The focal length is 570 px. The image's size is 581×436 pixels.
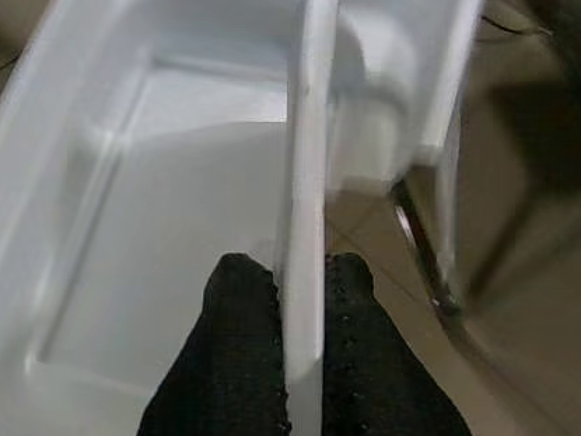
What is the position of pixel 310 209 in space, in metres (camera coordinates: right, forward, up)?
(0.003, 0.082, 0.001)

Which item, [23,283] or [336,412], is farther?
[23,283]

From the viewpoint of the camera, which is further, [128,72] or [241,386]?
[128,72]

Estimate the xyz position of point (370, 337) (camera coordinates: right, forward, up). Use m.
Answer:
(0.009, 0.068, -0.014)

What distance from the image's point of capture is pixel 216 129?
8.32 inches

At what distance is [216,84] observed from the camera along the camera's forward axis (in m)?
0.23

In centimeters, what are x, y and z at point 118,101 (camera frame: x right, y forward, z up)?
(-6.9, 22.4, 4.6)

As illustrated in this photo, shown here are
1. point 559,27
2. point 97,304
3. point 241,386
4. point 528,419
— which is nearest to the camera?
point 241,386

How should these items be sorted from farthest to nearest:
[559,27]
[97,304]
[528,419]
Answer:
1. [528,419]
2. [559,27]
3. [97,304]

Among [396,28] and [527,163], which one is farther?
[527,163]

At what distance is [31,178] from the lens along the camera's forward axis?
0.20 metres

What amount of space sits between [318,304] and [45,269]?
0.521 ft

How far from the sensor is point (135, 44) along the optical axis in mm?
228

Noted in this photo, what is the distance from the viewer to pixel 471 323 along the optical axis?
0.72 meters

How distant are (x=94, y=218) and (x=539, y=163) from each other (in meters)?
0.76

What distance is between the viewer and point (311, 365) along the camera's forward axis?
67 mm

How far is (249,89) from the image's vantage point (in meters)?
0.22

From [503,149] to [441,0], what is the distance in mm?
683

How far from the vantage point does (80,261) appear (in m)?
0.20

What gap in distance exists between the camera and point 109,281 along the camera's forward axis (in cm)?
19.5

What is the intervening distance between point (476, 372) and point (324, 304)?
2.250 feet

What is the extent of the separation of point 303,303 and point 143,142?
6.39 inches
